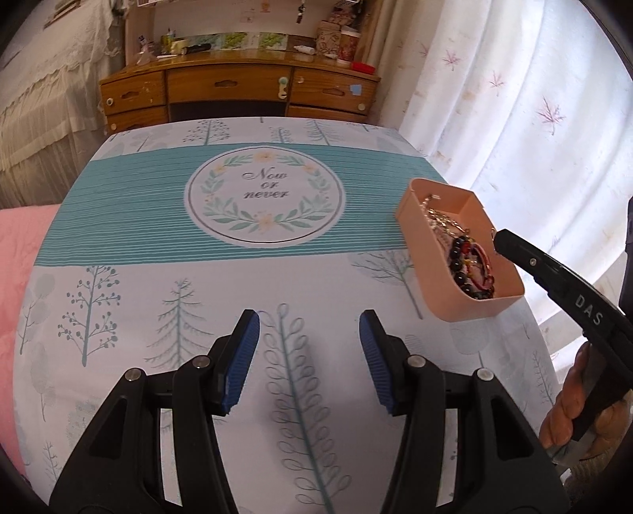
Estimate the real-world distance between the surface at (x=490, y=103) and the tablecloth at (x=158, y=276). Use cm.

roughly 70.0 cm

Looking at this photo, what's the depth of the tablecloth at (x=158, y=276) in cm?

roughly 19.2 cm

Tell me the distance between the camera and the surface at (x=487, y=226). Use cm.

roughly 26.7 cm

